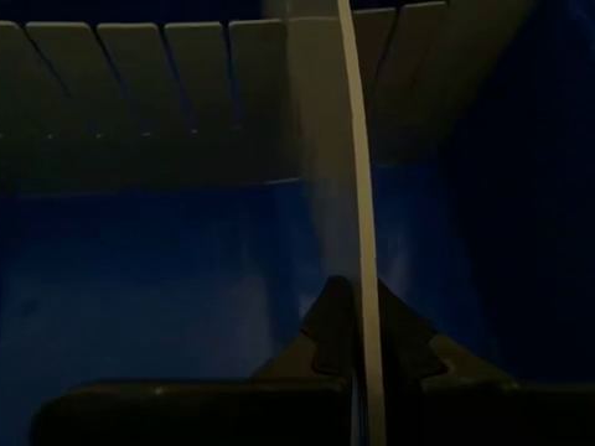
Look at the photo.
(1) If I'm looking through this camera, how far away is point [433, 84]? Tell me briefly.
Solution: Maybe 20.0 cm.
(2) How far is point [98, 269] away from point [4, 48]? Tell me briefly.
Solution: Roughly 11.9 cm.
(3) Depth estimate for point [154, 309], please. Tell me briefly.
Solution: About 22.5 cm from the camera.
